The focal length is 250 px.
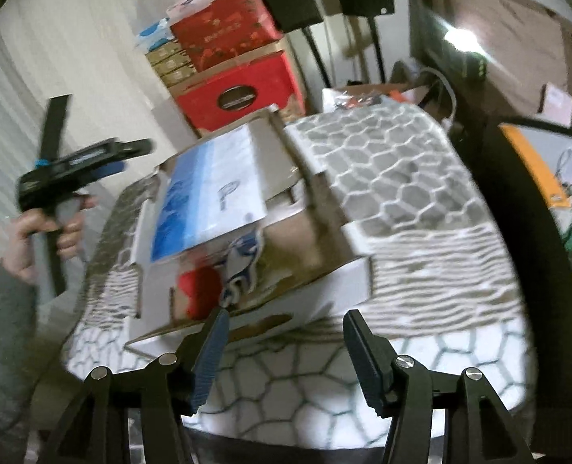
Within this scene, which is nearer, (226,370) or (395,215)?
(226,370)

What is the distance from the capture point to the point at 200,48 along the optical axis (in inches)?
22.24

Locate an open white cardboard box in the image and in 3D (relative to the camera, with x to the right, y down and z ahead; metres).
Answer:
(332, 286), at (0.028, 0.032, 0.141)

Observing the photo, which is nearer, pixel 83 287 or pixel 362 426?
pixel 362 426

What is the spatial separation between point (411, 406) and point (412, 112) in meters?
0.372

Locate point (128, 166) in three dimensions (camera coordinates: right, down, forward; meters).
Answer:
(-0.406, -0.176, 0.532)

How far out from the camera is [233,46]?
562 mm

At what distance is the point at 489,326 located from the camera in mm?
124

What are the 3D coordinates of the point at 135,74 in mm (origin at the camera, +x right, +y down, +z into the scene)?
(-469, -506, 555)

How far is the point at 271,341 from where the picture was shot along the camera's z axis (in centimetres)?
17.7

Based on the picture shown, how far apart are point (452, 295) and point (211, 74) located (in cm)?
78.1

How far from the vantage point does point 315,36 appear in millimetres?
765

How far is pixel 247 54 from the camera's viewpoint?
58.0 cm

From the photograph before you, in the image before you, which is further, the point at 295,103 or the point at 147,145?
the point at 295,103

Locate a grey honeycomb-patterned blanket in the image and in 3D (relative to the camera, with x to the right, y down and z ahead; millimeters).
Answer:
[405, 182], at (121, -52, 229)

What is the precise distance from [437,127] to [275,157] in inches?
9.41

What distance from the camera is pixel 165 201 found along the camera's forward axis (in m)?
0.223

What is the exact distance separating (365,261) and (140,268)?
0.192 metres

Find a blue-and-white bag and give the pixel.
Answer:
[208,190]

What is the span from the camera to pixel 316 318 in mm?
172
